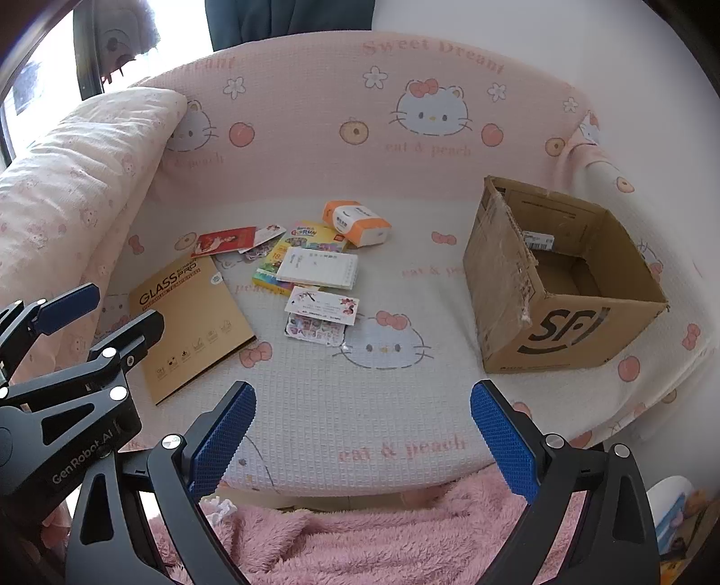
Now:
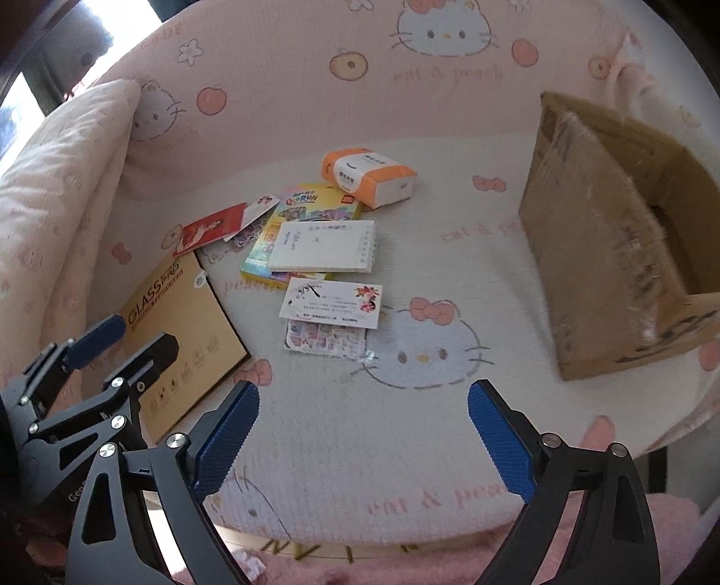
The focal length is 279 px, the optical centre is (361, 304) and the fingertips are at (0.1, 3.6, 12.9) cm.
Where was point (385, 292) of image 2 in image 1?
[360, 304]
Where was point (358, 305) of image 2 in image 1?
[341, 309]
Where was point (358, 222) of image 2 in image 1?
[346, 255]
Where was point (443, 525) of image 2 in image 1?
[398, 473]
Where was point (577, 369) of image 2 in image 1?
[494, 363]
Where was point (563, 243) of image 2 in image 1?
[486, 279]
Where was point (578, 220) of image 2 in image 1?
[494, 262]
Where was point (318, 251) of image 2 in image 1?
[315, 271]
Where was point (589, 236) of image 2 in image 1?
[499, 271]
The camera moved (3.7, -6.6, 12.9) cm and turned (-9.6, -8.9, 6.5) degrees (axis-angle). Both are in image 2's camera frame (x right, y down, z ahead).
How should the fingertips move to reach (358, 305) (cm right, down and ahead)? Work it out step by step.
In image 1: (341, 309)
Lens distortion: small
Without the rotation = (341, 309) rotated by (9.6, 8.9, -6.5) degrees = (382, 262)
Disparity in y = 262 - 305 = -43 px
Pixels from centre = 262 - 304 = -42 px
Depth = (focal length * move down - pixels from centre * move ahead) / disparity = (279 * (-6.6) - (-42) * 12.9) / (-43) = (-1841.4 - (-541.8)) / (-43) = -1299.6 / (-43) = 30.2 cm
Right of the camera = (x - centre x) * depth / focal length = (358 - 361) * 30.2 / 279 = -0.3 cm
Down from the camera = (y - centre y) * depth / focal length = (305 - 304) * 30.2 / 279 = 0.1 cm
Offset = (right, down, depth) - fingertips = (-0.3, 0.1, 30.2) - (0.1, 3.6, 12.9) = (-0.4, -3.5, 17.3) cm
Would closing now pinch that exact spot? no
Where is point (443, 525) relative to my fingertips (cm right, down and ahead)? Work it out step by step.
In image 1: (398, 473)
Lens distortion: too large to triangulate
Depth by eye ~ 20.6 cm
Right of the camera ~ 8.3 cm
Down from the camera ~ 22.4 cm
Offset = (right, down, depth) - fingertips = (8.3, 22.4, 20.6) - (0.1, 3.6, 12.9) = (8.2, 18.8, 7.7) cm
Would closing now pinch that exact spot? no
